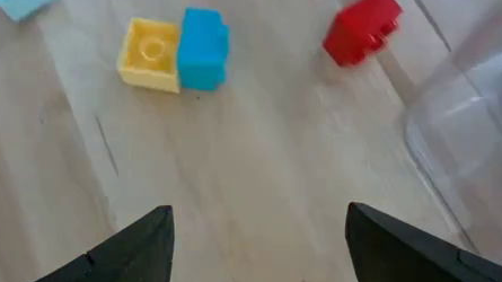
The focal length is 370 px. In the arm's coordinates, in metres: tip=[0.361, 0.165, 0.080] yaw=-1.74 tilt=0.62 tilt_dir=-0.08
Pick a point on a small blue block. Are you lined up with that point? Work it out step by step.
Small blue block: at (204, 31)
Where the gripper would land if it went straight down: (264, 241)
Gap right in the picture ≈ -0.029 m
Gap up in the picture ≈ 0.106 m
Picture right, in the arm's axes = (cos(yaw), sin(yaw)) = (cos(-1.74), sin(-1.74)) = (-0.168, -0.986)
Picture up, in the arm's axes = (-sin(yaw), cos(yaw)) = (0.986, -0.168)
Move = gap right × picture right + gap up × picture up = -0.029 × (-0.168, -0.986) + 0.106 × (0.986, -0.168) = (0.109, 0.011) m
Goal = tip + move = (0.361, 0.165) + (0.109, 0.011) = (0.470, 0.176) m
Distance to move = √(0.109² + 0.011²) = 0.110 m
Lined up (within 0.02 m)? 0.110 ≥ 0.02, so no
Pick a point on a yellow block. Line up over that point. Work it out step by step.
Yellow block: at (147, 61)
Where the gripper would land if it went straight down: (264, 241)
Gap right in the picture ≈ -0.061 m
Gap up in the picture ≈ 0.094 m
Picture right, in the arm's axes = (cos(yaw), sin(yaw)) = (cos(-1.74), sin(-1.74)) = (-0.168, -0.986)
Picture up, in the arm's axes = (-sin(yaw), cos(yaw)) = (0.986, -0.168)
Move = gap right × picture right + gap up × picture up = -0.061 × (-0.168, -0.986) + 0.094 × (0.986, -0.168) = (0.103, 0.044) m
Goal = tip + move = (0.361, 0.165) + (0.103, 0.044) = (0.464, 0.209) m
Distance to move = √(0.103² + 0.044²) = 0.112 m
Lined up before the move (within 0.02 m)? 0.112 ≥ 0.02, so no
